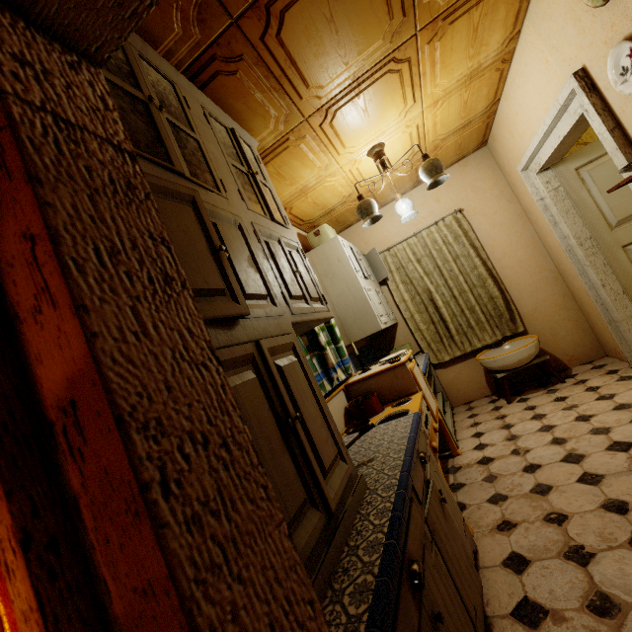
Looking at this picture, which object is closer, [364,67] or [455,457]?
[364,67]

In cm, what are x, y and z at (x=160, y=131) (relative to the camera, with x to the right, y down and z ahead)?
(-54, -64, 110)

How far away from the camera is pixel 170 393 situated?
474mm

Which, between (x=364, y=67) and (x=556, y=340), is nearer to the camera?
(x=364, y=67)

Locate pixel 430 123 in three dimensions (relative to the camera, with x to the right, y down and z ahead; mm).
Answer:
(1082, -1822, 2998)

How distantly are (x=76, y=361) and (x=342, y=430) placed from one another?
219 centimetres

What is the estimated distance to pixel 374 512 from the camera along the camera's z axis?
3.51ft

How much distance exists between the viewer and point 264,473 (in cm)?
57

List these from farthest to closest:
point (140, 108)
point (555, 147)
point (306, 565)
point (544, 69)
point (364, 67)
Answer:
point (555, 147)
point (544, 69)
point (364, 67)
point (140, 108)
point (306, 565)

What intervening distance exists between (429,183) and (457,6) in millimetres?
1062

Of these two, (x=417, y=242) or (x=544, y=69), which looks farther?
(x=417, y=242)

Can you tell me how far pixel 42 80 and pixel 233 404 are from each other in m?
0.64

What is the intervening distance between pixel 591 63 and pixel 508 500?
2752mm

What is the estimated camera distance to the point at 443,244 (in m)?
4.14

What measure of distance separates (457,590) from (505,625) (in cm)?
39

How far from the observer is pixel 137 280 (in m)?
0.52

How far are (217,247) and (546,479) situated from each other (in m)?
2.52

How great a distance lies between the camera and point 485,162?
4039mm

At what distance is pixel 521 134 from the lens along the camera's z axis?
306 cm

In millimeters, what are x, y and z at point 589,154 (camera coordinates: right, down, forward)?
(2570, -1520, 2975)

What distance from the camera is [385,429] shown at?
1.88 metres

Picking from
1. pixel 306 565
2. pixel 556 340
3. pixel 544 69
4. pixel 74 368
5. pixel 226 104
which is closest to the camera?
pixel 74 368

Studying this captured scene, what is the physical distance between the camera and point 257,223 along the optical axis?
4.96ft
